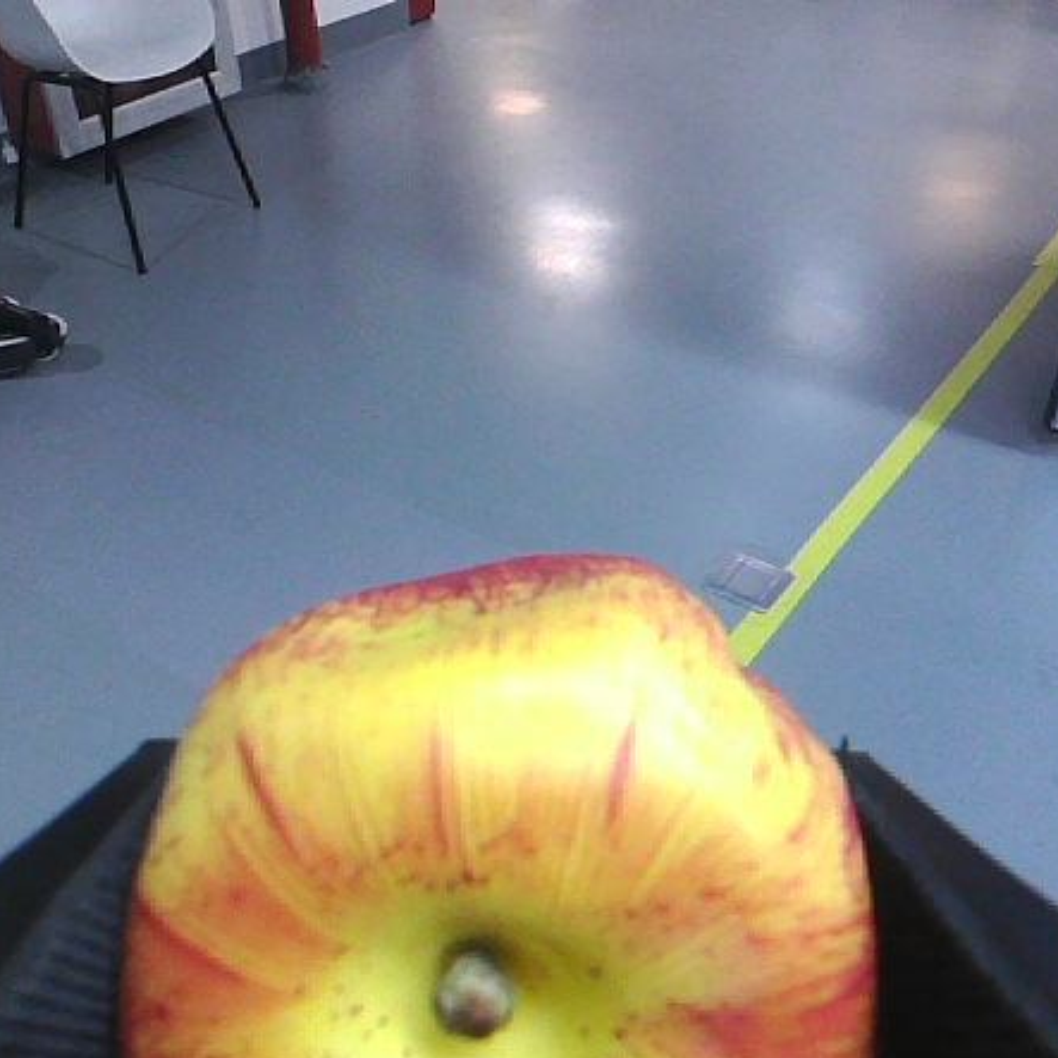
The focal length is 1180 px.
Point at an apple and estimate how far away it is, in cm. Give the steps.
Pixel: (500, 872)
Endpoints: (146, 850), (860, 850)
Size in the image = 860 - 146 = 714 px
True size ~ 5.7 cm
Depth = focal length * true size / size in the image = 1180 * 5.7 / 714 = 9.4 cm
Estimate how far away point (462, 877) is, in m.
0.090
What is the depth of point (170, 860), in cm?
9.3
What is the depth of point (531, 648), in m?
0.094
